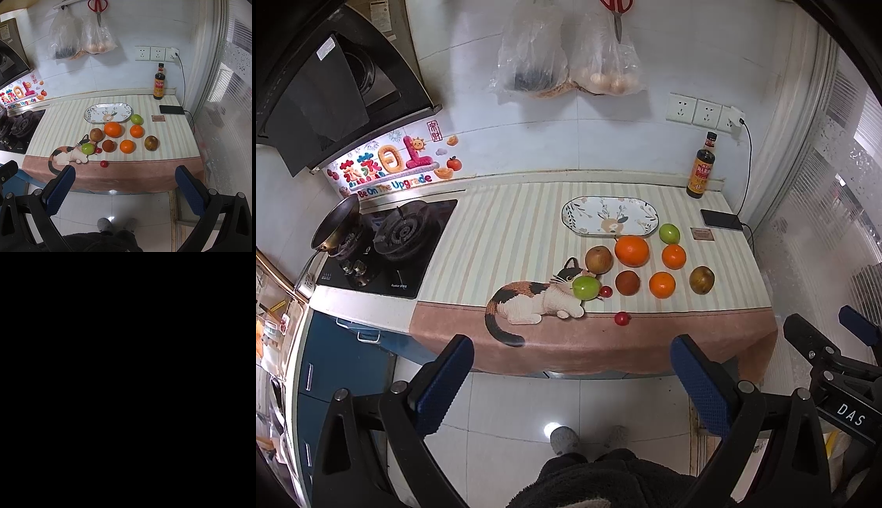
Operator: Quick sanity check: point (761, 228) more than 0.3 meters out from the camera?
Robot: yep
Operator: Quick sanity check: the empty oval plate at (608, 215) more than 0.4 meters out from the camera?
Robot: yep
Operator: Quick sanity check: the sauce bottle at (700, 167) more than 2 meters out from the camera?
Robot: nope
Operator: Quick sanity check: the striped counter mat at (506, 241) more than 2 meters out from the camera?
Robot: nope
Operator: Quick sanity check: point (472, 332) more than 0.2 meters out from the camera?
Robot: yep
Operator: Quick sanity check: point (635, 351) more than 1.2 meters out from the camera?
Robot: nope
Operator: Seen from the camera, which is farther off, point (581, 386) or point (769, 200)?
Robot: Ranking point (581, 386) and point (769, 200) by depth, the farther comes out as point (581, 386).
Operator: Where along the depth axis is point (641, 400), counting from the camera?
Robot: Measured from the camera, point (641, 400) is 1.064 meters away.
